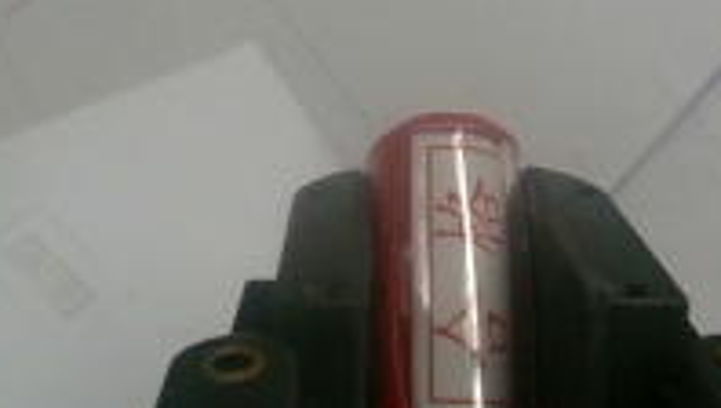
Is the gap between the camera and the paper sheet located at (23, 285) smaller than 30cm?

yes

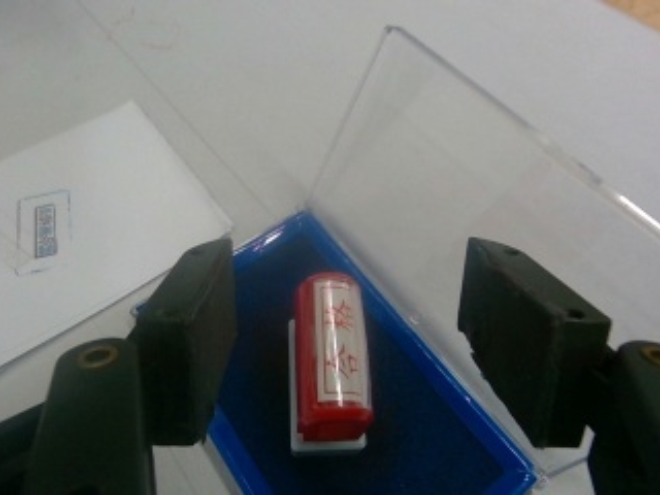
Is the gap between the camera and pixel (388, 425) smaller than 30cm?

yes

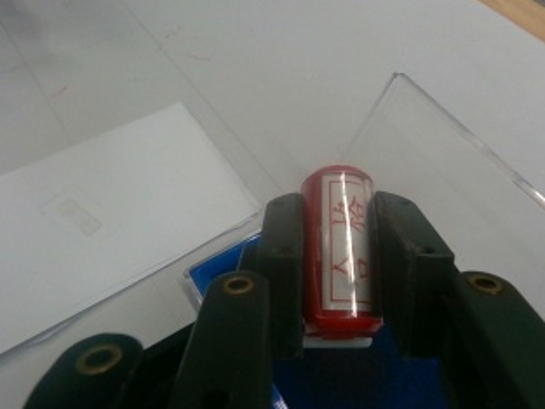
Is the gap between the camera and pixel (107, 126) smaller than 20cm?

no

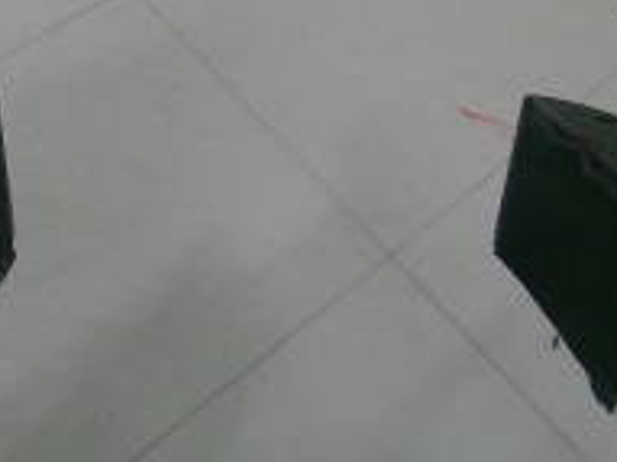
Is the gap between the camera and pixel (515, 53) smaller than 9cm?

no

